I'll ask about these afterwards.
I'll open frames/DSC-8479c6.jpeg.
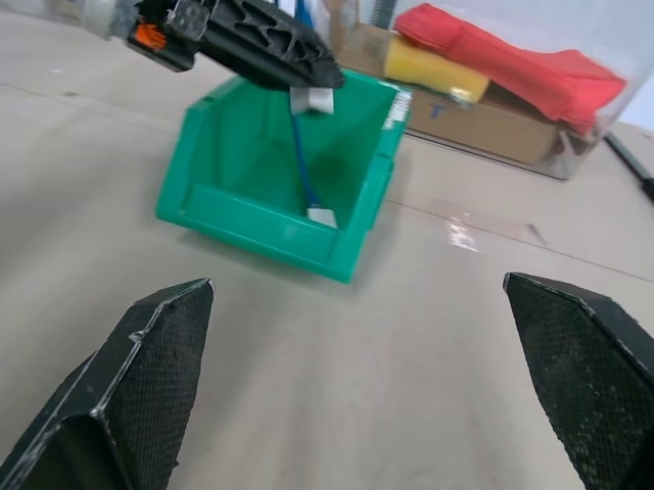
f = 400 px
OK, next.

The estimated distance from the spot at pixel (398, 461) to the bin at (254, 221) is 14.0 cm.
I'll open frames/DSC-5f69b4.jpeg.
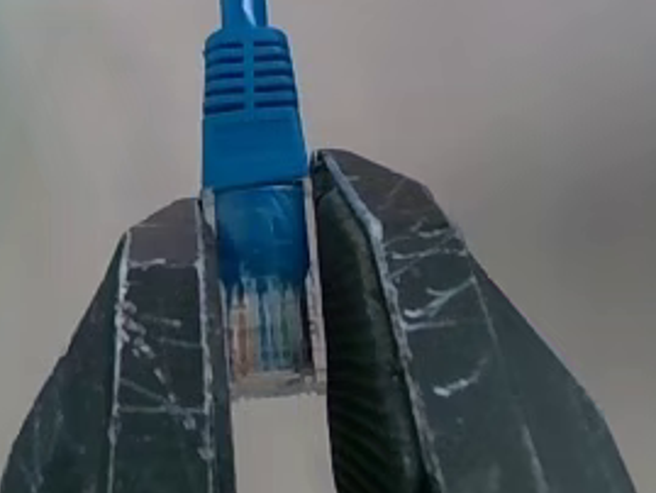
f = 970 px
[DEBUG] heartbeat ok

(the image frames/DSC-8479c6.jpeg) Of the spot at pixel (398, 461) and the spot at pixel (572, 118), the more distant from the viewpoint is the spot at pixel (572, 118).
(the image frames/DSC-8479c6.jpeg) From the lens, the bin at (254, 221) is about 22.8 cm away.
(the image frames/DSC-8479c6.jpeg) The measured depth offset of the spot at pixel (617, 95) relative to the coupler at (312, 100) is 15.7 cm.
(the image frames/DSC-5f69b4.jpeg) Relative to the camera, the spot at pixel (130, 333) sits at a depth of 6.9 cm.
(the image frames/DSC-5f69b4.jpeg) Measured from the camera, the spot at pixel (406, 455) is 6.4 cm away.
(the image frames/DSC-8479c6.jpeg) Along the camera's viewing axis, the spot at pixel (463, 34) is 37.0 cm out.
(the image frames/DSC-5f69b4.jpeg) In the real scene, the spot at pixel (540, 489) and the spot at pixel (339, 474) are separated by 2.0 cm, point to point.
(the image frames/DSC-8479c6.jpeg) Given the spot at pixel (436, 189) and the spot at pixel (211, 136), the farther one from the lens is the spot at pixel (436, 189).
